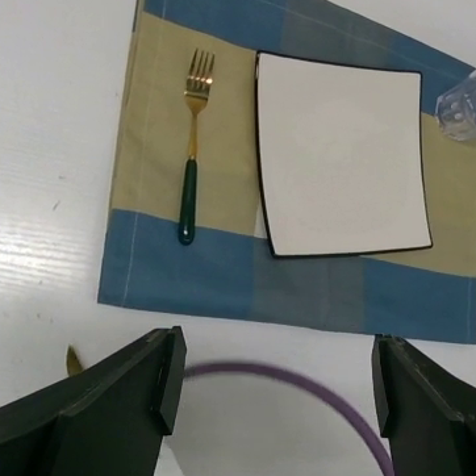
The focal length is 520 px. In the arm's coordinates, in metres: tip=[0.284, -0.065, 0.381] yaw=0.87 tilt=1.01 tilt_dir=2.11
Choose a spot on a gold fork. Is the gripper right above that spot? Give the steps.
Gold fork: at (192, 149)
Going straight down, the gripper lands at: (108, 317)
Offset right in the picture ≈ 0.075 m
Offset up in the picture ≈ 0.167 m
Picture right, in the arm's axes = (cos(yaw), sin(yaw)) = (cos(0.87), sin(0.87)) = (0.645, 0.764)
Picture up, in the arm's axes = (-sin(yaw), cos(yaw)) = (-0.764, 0.645)
Move = offset right × picture right + offset up × picture up = 0.075 × (0.645, 0.764) + 0.167 × (-0.764, 0.645) = (-0.079, 0.165) m
Target = tip + move = (0.284, -0.065) + (-0.079, 0.165) = (0.205, 0.100) m
Length of the move = √((-0.079)² + 0.165²) = 0.183 m
Lined up (within 0.02 m)? 0.183 ≥ 0.02, so no
